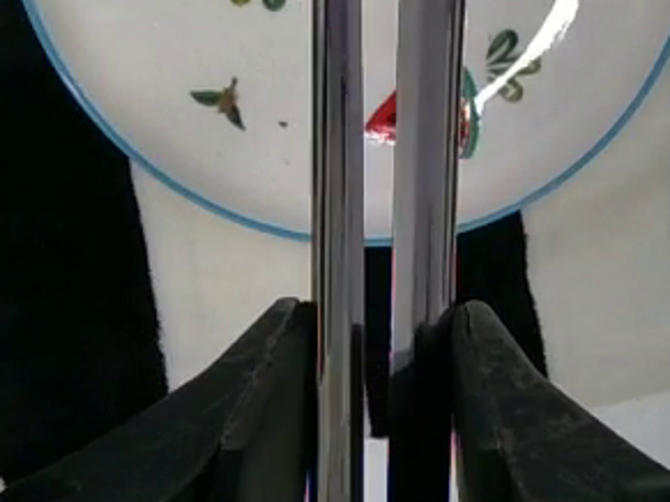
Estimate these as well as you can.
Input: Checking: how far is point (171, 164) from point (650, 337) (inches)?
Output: I'd say 6.6 in.
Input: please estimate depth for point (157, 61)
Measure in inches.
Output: Maybe 10.8 in.
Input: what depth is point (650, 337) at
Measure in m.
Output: Close to 0.302 m.
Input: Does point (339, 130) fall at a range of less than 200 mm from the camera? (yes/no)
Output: Yes.
